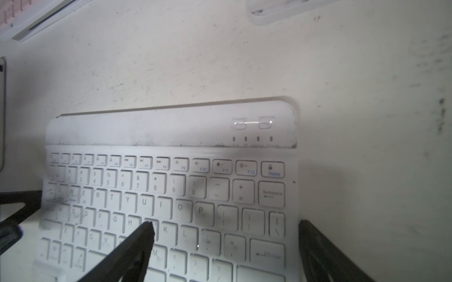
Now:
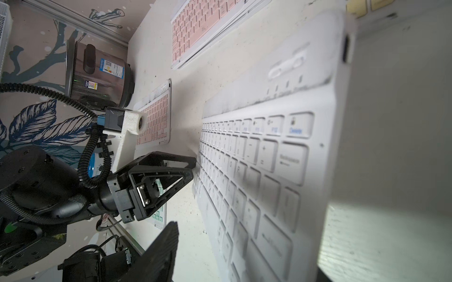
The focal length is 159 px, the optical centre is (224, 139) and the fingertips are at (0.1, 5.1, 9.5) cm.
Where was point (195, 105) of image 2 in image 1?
[51, 105]
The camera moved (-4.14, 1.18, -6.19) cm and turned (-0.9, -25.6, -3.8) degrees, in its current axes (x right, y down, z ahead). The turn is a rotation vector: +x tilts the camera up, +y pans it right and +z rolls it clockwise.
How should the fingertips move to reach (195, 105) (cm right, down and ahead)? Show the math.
Match in image 1: (51, 105)
Lens distortion: small
With the camera's turn undone = (51, 105) rotated by (0.9, 25.6, 3.8) degrees = (162, 106)
Disparity in x = 162 - 195 = -33 px
Pixels from centre = 162 - 224 = -62 px
Depth = (focal length × move right - pixels from centre × move ahead) / disparity = (159 × (-4.14) - (-62) × (-6.19)) / (-33) = (-658.26 - 383.78) / (-33) = -1042.04 / (-33) = 31.6 cm
Right of the camera ≈ -5.7 cm
Down from the camera ≈ -6.2 cm
Offset = (right, down, depth) - fingertips = (-5.7, -6.2, 31.6) - (0.1, 5.1, 9.5) = (-5.8, -11.3, 22.1) cm
Between the fingers? no
